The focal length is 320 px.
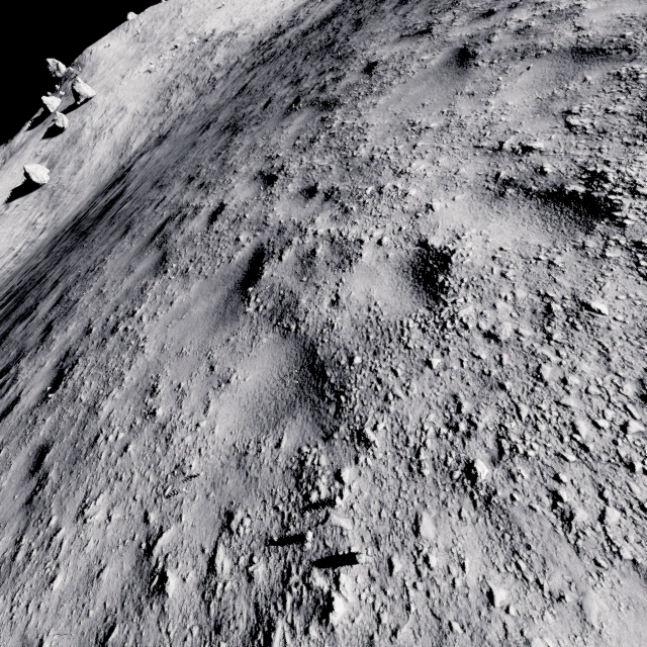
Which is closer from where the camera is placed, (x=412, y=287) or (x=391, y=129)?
(x=412, y=287)

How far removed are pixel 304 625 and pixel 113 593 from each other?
133cm

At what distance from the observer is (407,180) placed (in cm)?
324

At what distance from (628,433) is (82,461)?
3828 mm

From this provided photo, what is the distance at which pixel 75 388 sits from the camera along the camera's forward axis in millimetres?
3834

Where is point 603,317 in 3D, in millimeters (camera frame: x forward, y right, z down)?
(1697, 1467, -29)

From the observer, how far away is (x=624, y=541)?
47.1 inches

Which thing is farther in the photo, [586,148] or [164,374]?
[164,374]

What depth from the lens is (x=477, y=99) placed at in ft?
11.7

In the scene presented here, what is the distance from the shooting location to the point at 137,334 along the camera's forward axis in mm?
3924

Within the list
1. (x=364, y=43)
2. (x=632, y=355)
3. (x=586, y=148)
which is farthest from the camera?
(x=364, y=43)

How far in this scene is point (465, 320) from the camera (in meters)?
2.02

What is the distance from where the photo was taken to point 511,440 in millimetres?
1538

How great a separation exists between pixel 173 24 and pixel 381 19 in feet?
224

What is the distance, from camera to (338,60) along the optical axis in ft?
25.7

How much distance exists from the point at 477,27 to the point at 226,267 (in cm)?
512

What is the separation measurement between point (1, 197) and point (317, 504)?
183 feet

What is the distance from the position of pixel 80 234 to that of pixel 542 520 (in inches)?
707

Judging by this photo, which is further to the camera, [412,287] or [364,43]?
[364,43]

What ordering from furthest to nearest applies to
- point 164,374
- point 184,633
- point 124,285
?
1. point 124,285
2. point 164,374
3. point 184,633

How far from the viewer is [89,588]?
6.79 feet

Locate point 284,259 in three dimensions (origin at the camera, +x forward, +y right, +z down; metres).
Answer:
(3.38, -0.41, -0.67)

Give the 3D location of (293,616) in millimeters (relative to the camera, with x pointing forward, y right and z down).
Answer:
(1500, -138, 1357)
